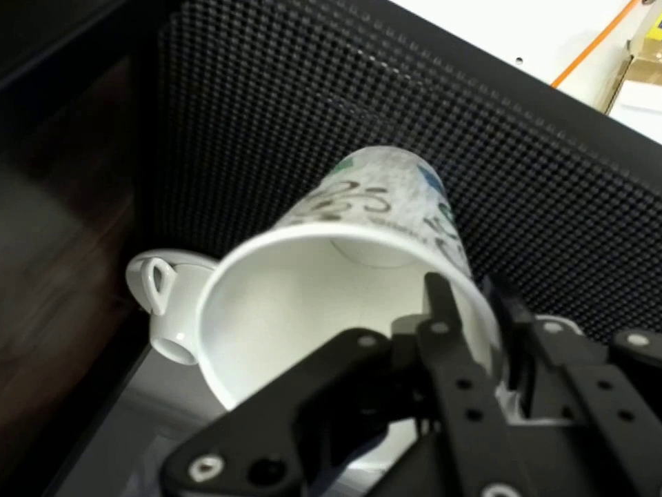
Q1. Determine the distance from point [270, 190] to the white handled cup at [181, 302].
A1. About 11.1 centimeters.

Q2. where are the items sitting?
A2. they're inside a black container with textured mesh-like sides.

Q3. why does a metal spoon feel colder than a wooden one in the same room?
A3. metal conducts heat away from your hand faster than wood does.

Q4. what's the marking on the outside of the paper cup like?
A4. dark swirls with some blue and green patches

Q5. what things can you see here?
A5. there's a paper cup, a small white cup with a handle, a black mesh bin and a black gripper.

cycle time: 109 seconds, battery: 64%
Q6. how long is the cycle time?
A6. the cycle time is 109 seconds.

